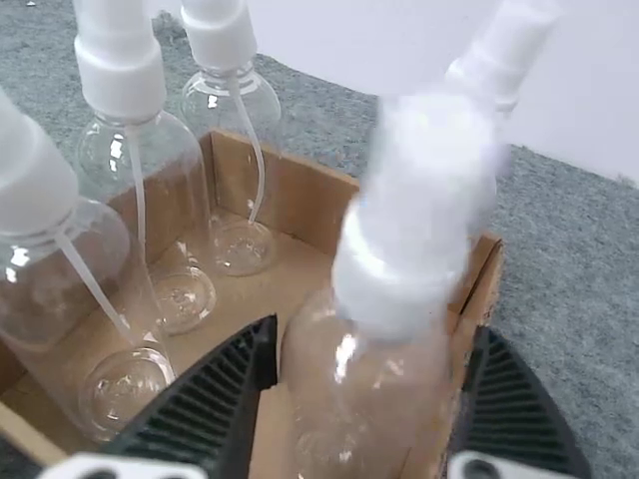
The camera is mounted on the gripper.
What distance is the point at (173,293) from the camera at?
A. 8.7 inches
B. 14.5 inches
A

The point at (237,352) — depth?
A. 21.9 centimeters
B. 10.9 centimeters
B

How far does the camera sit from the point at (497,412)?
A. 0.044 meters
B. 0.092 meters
B

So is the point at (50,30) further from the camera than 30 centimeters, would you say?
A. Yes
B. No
A

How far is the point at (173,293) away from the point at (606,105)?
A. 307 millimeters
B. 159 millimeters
A

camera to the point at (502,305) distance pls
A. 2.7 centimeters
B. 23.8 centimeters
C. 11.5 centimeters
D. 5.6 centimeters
B

